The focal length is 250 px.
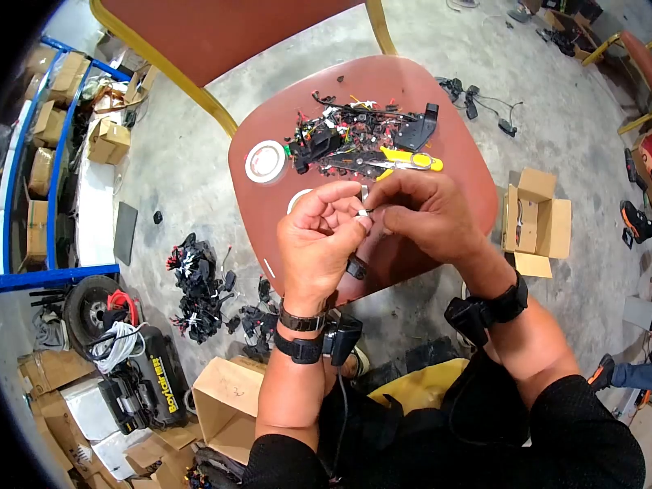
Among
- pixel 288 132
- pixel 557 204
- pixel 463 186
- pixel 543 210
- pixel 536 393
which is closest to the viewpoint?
pixel 536 393

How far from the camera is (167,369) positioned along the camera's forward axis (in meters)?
0.905

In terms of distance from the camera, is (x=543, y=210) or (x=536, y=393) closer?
(x=536, y=393)

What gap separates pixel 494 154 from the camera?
681 millimetres

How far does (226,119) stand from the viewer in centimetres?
44.3

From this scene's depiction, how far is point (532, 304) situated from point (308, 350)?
0.879 ft

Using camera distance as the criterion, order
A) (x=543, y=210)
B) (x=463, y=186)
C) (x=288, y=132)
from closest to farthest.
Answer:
1. (x=463, y=186)
2. (x=288, y=132)
3. (x=543, y=210)

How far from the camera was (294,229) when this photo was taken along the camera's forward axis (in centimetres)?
23.6

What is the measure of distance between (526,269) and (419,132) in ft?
1.820

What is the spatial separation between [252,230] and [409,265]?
9.83 inches

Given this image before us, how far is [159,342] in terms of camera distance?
0.877 m

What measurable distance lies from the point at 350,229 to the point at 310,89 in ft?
0.943

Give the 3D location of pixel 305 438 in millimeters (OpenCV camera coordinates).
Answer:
(-38, 264, 266)

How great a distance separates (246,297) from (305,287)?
2.439ft

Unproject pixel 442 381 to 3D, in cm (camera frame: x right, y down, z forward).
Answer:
(25.7, 31.4, 46.3)

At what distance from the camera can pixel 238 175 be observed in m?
0.406

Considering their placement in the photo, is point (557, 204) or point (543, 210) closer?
point (557, 204)

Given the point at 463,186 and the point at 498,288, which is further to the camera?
the point at 463,186

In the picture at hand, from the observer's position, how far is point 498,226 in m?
0.679

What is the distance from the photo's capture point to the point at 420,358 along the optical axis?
0.663 meters

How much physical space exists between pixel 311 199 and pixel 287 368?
19.8 centimetres

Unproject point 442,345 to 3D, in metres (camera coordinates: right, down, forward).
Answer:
(0.363, 0.322, 0.684)

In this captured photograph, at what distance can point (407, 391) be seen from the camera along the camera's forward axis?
0.489m
